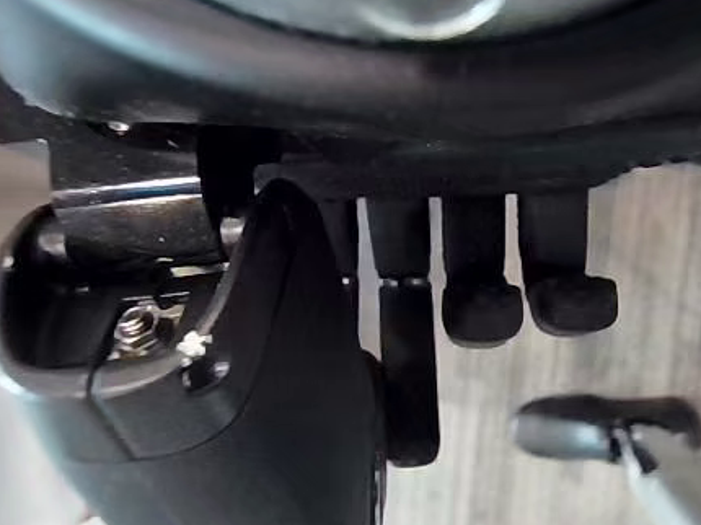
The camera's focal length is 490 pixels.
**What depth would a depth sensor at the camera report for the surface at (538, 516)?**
61.0 cm

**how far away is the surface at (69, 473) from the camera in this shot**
5.7 cm

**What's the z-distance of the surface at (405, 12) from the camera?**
4.3 cm

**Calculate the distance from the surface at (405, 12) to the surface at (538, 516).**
70.5 cm

